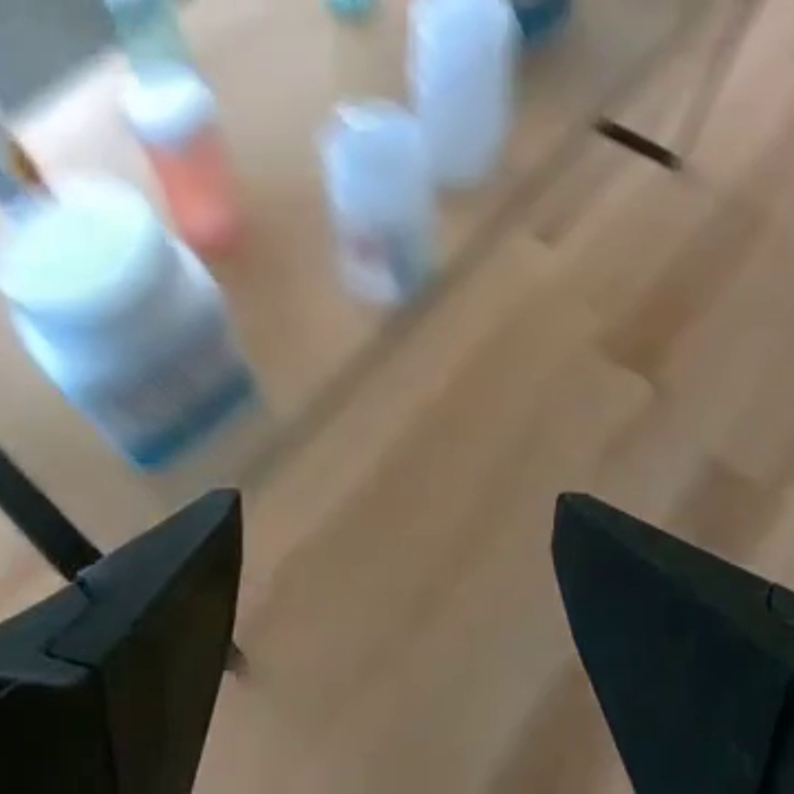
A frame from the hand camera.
- Is the big white-lidded bottle seen at (109,287) sitting left or right of the big white bottle seen at (462,43) in the photo?
- Left
- Robot gripper fingers open to 20 millimetres: is the big white-lidded bottle seen at (109,287) too wide to fit between them? Answer yes or no.
- Yes
- relative to the big white-lidded bottle seen at (109,287), is the big white bottle seen at (462,43) down or up in the photo
- Up
